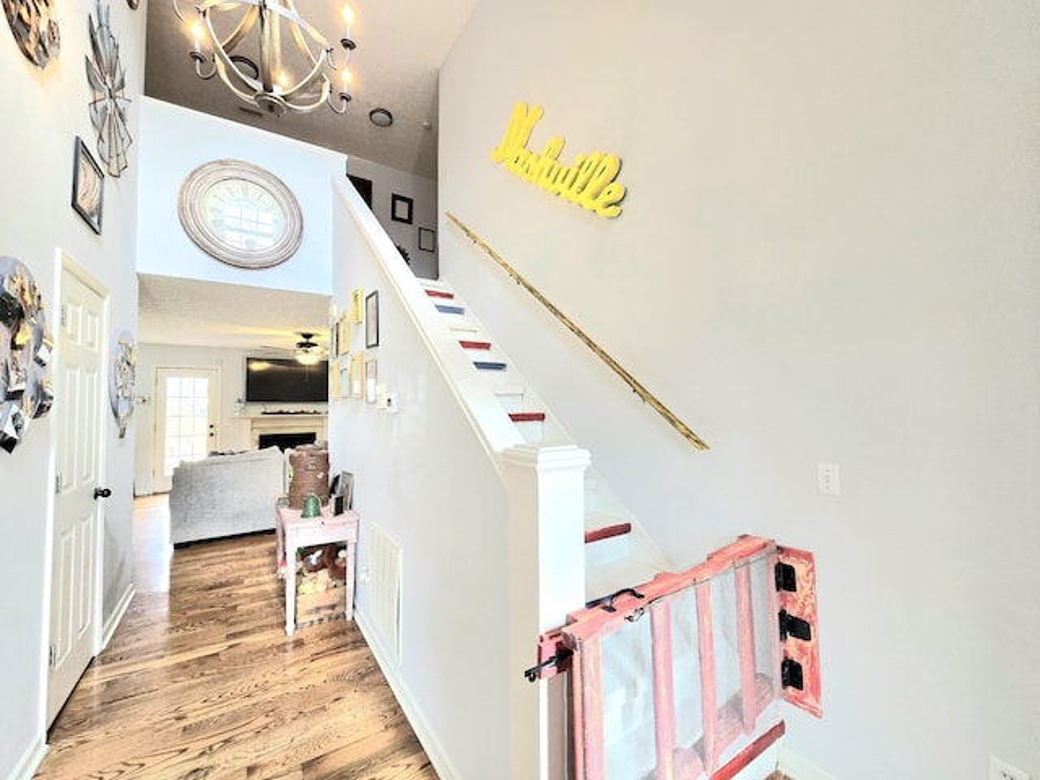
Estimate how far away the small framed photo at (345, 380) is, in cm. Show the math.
Edges: (346, 359), (347, 397)
Actual size ≈ 28.1 cm
Apparent size = √((347 − 346)² + (397 − 359)²) = 38 px
Focal length ≈ 450 px
Depth = focal length × actual size / apparent size = 450 × 28.1 / 38 = 332.8 cm
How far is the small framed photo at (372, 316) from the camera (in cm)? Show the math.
Edges: (371, 291), (371, 348)
Actual size ≈ 34.6 cm
Apparent size = 348 − 291 = 57 px
Depth = focal length × actual size / apparent size = 450 × 34.6 / 57 = 273.2 cm
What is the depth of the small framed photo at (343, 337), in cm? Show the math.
Edges: (341, 314), (343, 355)
Actual size ≈ 31.8 cm
Apparent size = √((343 − 341)² + (355 − 314)²) = 41 px
Depth = focal length × actual size / apparent size = 450 × 31.8 / 41 = 349.0 cm
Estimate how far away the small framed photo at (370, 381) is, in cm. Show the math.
Edges: (370, 358), (370, 404)
Actual size ≈ 27.8 cm
Apparent size = 404 − 358 = 46 px
Depth = focal length × actual size / apparent size = 450 × 27.8 / 46 = 272.0 cm
